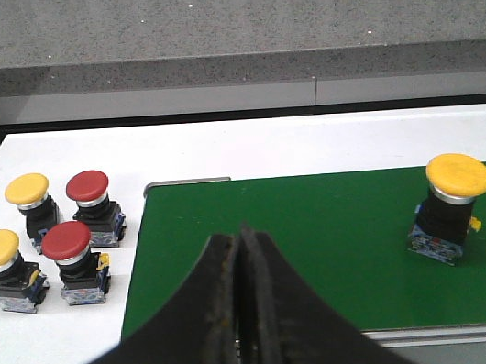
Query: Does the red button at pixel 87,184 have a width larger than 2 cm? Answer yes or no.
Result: Yes
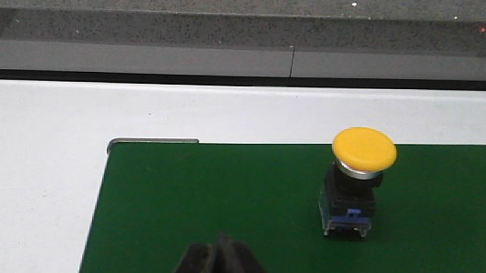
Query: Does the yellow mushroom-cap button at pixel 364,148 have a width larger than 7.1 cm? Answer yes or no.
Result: No
